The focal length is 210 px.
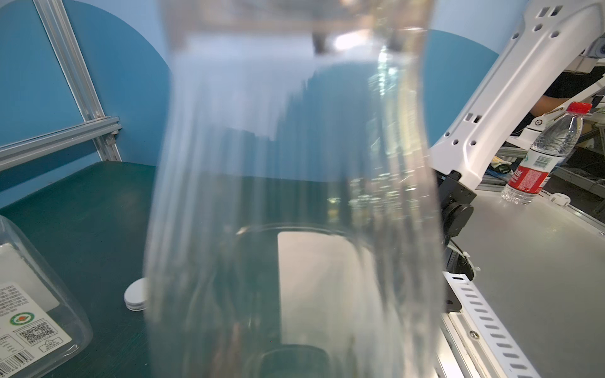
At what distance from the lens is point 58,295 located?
17.6 cm

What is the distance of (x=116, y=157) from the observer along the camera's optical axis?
58.9 centimetres

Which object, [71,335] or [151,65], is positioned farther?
[151,65]

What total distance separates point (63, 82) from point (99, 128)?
9.8cm

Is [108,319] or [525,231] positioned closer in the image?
[108,319]

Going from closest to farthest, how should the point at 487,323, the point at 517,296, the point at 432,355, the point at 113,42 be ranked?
1. the point at 432,355
2. the point at 487,323
3. the point at 517,296
4. the point at 113,42

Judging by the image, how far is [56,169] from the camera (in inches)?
18.22

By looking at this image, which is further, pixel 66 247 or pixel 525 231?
pixel 525 231

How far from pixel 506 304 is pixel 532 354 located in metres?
0.066

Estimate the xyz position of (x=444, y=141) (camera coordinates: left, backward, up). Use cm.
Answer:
(-18.6, -27.0, 7.6)

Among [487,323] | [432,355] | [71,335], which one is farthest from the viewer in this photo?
[487,323]

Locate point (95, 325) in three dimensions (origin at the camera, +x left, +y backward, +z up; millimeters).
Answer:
(227, -235, -125)

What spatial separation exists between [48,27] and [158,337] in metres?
0.626

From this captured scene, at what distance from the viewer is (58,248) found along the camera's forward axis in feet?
1.034

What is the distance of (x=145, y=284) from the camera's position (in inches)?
9.57

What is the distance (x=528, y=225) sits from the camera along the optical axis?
1.587 ft

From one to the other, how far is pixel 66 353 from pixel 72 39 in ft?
1.977

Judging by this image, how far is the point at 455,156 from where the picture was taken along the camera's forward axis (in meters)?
0.259

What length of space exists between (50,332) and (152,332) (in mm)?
77

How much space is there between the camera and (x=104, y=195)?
0.435 metres

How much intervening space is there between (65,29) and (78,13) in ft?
0.144

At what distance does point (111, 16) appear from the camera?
43.6cm

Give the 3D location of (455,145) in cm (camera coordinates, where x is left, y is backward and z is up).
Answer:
(-19.4, -26.2, 6.9)
